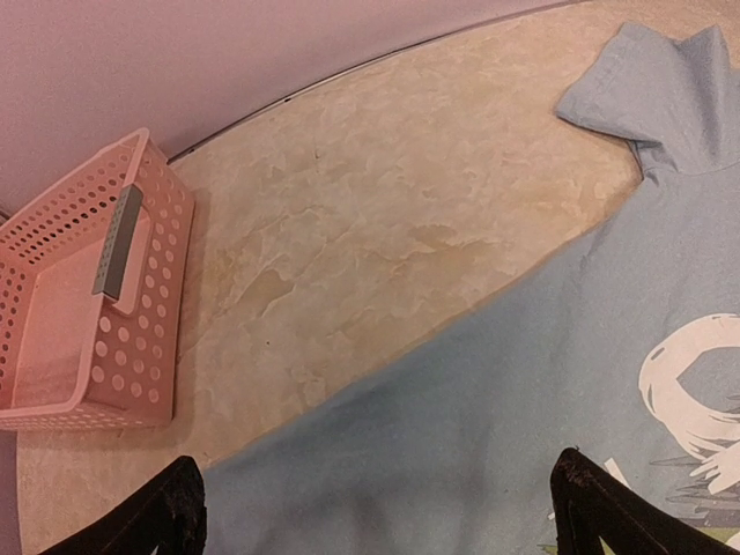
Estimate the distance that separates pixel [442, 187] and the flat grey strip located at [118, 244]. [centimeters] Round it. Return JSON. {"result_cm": 20}
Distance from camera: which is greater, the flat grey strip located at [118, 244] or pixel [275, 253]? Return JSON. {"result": "pixel [275, 253]"}
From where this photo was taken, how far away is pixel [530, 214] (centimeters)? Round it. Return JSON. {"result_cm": 23}
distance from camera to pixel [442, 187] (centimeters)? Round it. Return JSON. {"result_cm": 25}
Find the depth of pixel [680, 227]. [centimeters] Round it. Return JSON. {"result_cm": 19}
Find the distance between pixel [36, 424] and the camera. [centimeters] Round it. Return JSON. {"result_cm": 24}
